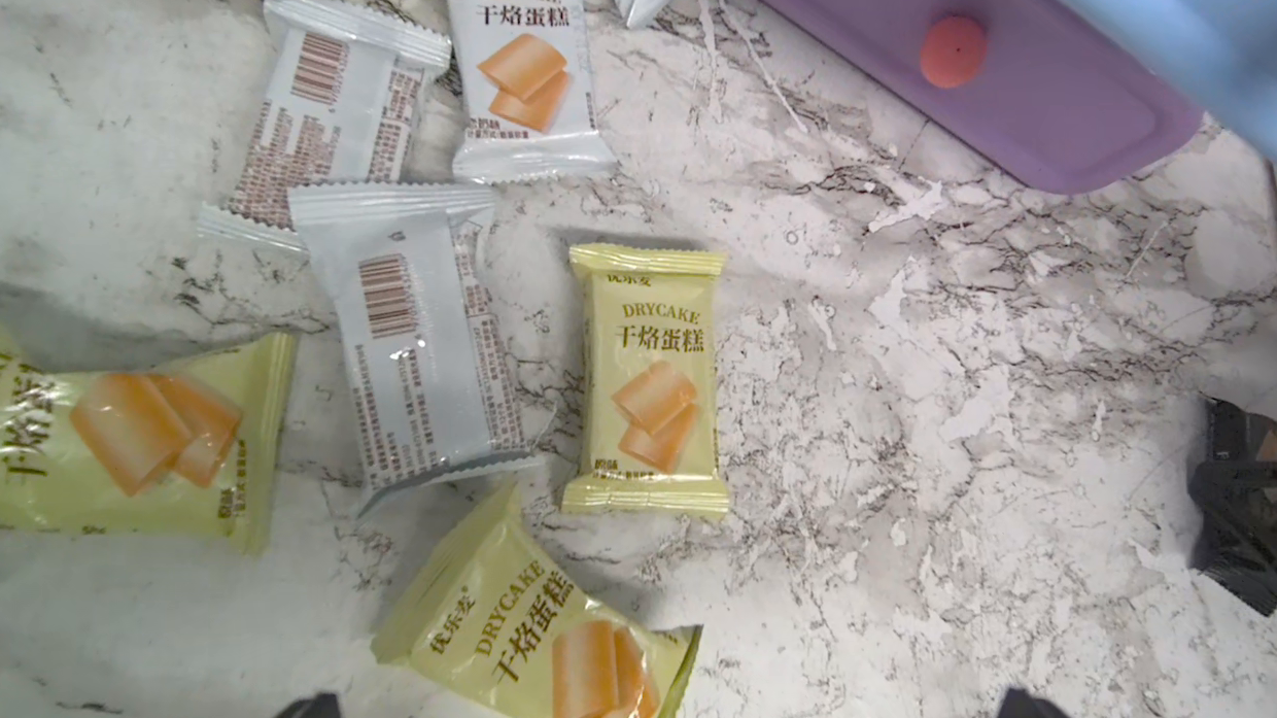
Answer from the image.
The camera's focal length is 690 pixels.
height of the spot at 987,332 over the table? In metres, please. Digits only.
0.00

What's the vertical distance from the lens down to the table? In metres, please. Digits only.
0.22

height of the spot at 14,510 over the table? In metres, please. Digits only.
0.02

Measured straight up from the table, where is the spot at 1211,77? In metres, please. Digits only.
0.14

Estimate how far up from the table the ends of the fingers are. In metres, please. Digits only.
0.12

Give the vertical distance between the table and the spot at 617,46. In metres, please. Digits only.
0.00

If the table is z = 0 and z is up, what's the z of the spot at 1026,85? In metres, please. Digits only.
0.04

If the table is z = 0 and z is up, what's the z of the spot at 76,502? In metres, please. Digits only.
0.02

